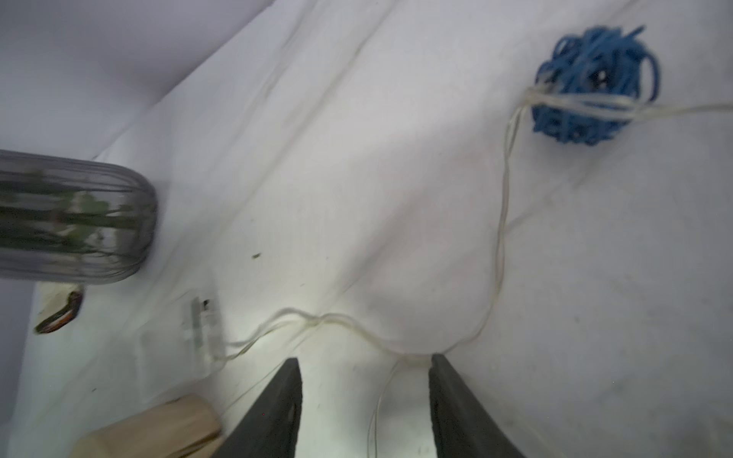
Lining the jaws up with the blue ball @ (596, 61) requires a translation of 0.07 m right and 0.09 m up.
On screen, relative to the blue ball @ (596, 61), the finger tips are lower.
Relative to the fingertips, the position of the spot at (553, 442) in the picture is lower.
